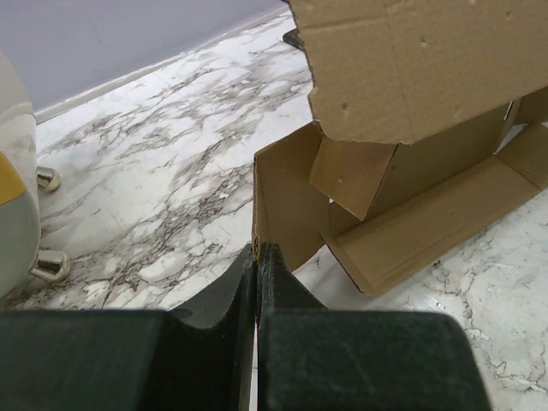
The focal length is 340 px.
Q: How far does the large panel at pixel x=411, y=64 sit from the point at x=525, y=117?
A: approximately 20 cm
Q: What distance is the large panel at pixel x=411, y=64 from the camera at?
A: approximately 12 cm
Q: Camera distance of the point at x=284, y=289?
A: approximately 9 cm
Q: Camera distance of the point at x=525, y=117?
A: approximately 26 cm
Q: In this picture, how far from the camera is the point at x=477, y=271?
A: approximately 23 cm
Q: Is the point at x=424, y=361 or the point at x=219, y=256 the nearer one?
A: the point at x=424, y=361
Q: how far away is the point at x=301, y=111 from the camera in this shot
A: approximately 38 cm
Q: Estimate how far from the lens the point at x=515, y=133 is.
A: approximately 28 cm
